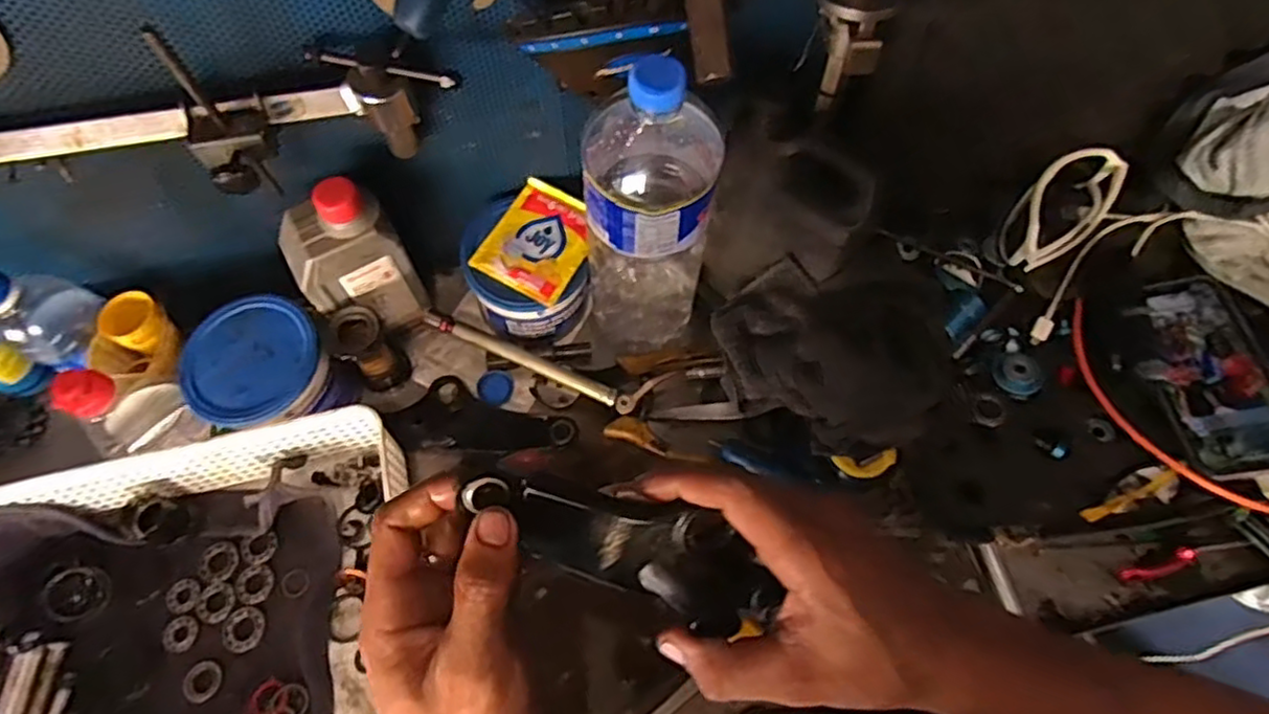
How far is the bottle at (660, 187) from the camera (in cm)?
51.4
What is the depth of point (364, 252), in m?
0.52
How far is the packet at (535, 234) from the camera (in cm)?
57.4
